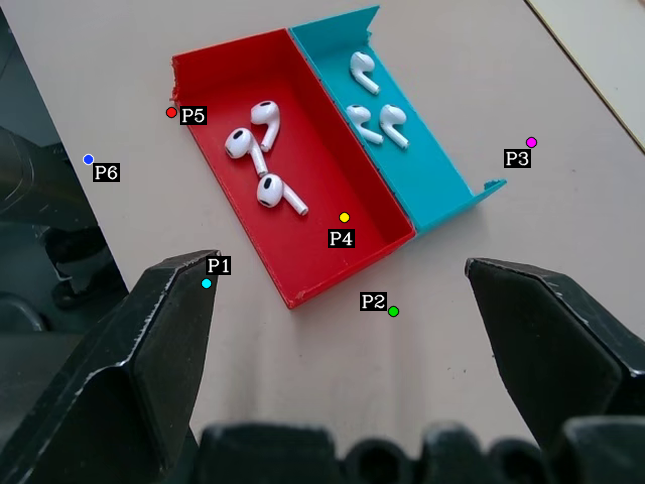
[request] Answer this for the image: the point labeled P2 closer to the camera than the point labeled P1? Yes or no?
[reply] no
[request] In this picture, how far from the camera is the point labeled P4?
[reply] around 232 mm
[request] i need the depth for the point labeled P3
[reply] around 292 mm
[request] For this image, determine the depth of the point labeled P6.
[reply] around 215 mm
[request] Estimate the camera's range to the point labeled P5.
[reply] around 236 mm
